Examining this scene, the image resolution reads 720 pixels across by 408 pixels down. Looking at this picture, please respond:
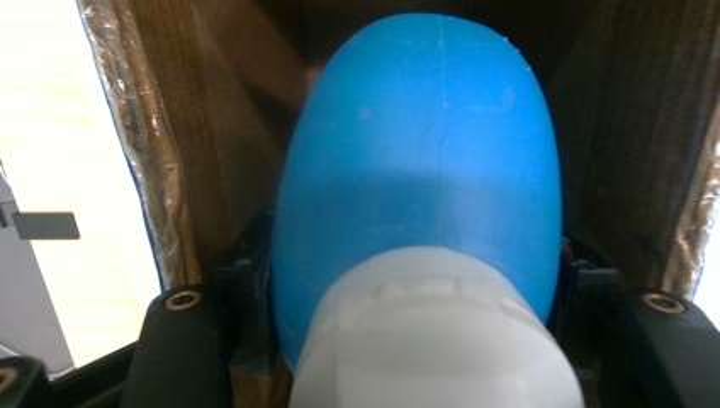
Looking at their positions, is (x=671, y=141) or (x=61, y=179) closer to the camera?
(x=671, y=141)

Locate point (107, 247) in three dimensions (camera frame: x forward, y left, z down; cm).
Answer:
(27.2, 18.8, 3.2)

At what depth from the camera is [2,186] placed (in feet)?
0.899

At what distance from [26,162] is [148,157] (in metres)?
0.272

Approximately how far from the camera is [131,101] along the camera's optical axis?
56mm

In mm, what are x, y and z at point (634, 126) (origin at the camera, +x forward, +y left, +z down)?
(77, -57, -16)

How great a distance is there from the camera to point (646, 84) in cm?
7.3

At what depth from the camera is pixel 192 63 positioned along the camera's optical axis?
6.9cm

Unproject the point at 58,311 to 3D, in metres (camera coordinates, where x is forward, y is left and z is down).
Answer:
(0.293, 0.242, 0.086)

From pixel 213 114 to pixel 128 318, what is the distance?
0.289 metres

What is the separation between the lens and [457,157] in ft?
0.227

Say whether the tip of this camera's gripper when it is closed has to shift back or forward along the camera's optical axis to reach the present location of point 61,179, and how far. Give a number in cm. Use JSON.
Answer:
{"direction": "forward", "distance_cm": 14.1}

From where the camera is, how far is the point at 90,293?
28.7cm

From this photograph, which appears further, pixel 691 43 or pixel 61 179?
pixel 61 179

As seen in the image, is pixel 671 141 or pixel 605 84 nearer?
pixel 671 141

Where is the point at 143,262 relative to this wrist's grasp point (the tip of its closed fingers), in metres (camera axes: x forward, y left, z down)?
(0.161, 0.172, 0.036)

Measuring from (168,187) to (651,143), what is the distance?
9.1 centimetres

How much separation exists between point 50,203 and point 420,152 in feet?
0.992

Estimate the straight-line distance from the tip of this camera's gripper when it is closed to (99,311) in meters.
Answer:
0.293

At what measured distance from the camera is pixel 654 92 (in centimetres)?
7.0

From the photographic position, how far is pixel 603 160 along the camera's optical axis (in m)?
0.083

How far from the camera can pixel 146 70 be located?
0.055 metres

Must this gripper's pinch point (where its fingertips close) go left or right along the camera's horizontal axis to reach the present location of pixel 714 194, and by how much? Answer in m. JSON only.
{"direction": "right", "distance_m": 0.048}

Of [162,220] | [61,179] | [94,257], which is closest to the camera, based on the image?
[162,220]

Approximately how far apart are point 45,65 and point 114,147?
6.1 centimetres

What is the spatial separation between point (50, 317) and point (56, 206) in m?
1.146

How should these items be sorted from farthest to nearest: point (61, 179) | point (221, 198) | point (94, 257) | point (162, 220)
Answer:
point (94, 257) → point (61, 179) → point (221, 198) → point (162, 220)
